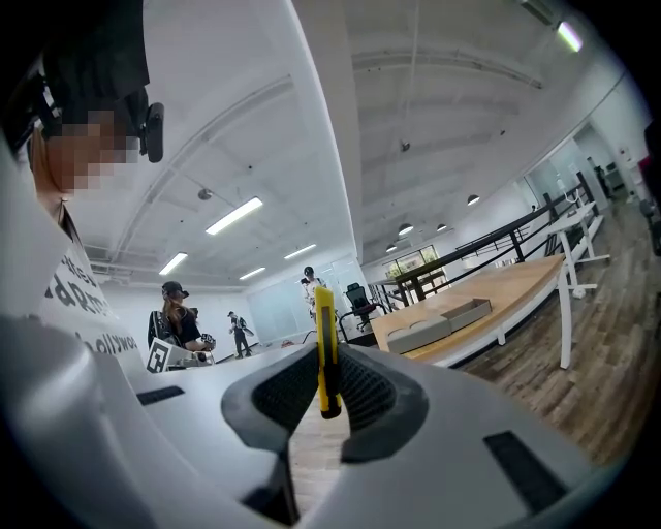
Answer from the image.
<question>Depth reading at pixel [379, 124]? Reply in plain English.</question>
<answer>Along the camera's viewing axis, pixel [379, 124] is 2.25 m out.</answer>
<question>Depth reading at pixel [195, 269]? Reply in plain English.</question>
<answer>Along the camera's viewing axis, pixel [195, 269] is 4.32 m out.</answer>
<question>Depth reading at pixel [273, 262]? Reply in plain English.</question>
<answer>Along the camera's viewing axis, pixel [273, 262] is 6.24 m out.</answer>
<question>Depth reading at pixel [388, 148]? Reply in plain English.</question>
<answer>Along the camera's viewing axis, pixel [388, 148] is 2.88 m out.</answer>
